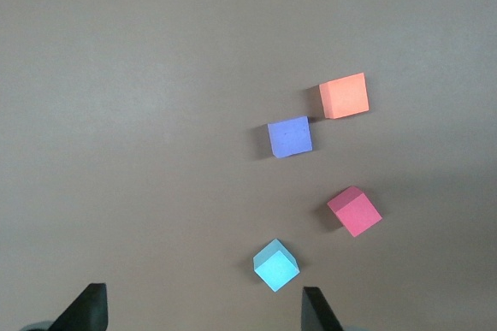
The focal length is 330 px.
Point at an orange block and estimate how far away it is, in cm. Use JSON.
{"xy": [344, 95], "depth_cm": 54.5}
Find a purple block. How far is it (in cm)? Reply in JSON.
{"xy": [290, 135], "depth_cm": 56.1}
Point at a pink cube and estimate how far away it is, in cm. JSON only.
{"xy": [352, 206], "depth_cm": 57.9}
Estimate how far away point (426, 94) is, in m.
0.597
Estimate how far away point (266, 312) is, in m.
0.691
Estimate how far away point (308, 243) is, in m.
0.658
